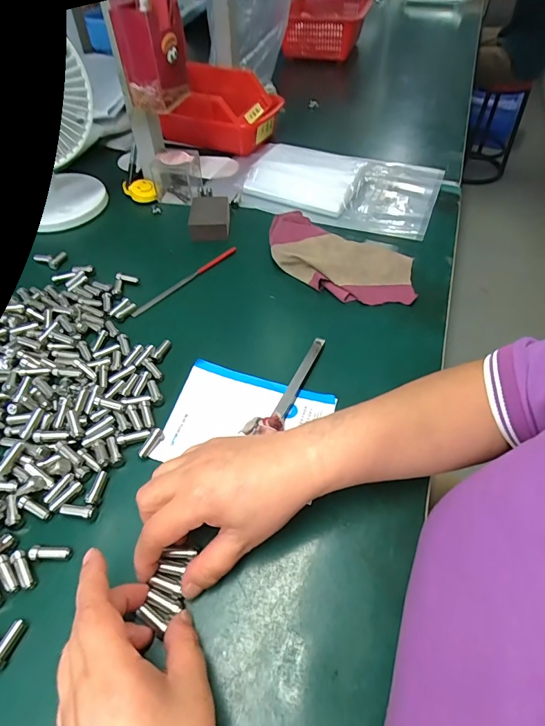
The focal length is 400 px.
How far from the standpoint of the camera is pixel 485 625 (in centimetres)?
19.6

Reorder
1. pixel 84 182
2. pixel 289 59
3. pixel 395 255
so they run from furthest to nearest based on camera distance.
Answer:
pixel 289 59 → pixel 84 182 → pixel 395 255

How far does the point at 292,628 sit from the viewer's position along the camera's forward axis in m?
0.261

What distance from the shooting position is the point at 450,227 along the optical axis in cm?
54.3

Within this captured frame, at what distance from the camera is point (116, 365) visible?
39.4 centimetres

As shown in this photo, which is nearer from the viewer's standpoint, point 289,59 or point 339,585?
point 339,585

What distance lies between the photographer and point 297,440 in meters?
0.278

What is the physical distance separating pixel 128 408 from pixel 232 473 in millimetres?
148

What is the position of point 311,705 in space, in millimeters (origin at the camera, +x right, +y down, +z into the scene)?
(23, 200, 236)

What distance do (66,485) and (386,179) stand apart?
0.569 m

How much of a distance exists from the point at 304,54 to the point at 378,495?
124.8 cm

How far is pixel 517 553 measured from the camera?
0.203 metres

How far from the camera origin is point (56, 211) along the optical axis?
56.0 centimetres

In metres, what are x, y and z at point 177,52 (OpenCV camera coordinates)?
(-0.117, -0.381, 0.497)

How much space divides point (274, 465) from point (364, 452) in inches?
2.47

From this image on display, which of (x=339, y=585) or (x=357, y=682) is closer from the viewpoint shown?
(x=357, y=682)

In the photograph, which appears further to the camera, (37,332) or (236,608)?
(37,332)

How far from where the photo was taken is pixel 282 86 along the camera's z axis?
1.250 metres

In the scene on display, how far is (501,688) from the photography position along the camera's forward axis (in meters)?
0.175

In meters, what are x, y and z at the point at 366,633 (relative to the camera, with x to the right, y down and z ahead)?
(0.060, 0.173, 0.258)

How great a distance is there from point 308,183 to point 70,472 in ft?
1.542

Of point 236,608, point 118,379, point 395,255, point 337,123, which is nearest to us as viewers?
point 236,608

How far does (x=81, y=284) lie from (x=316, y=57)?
1034 mm
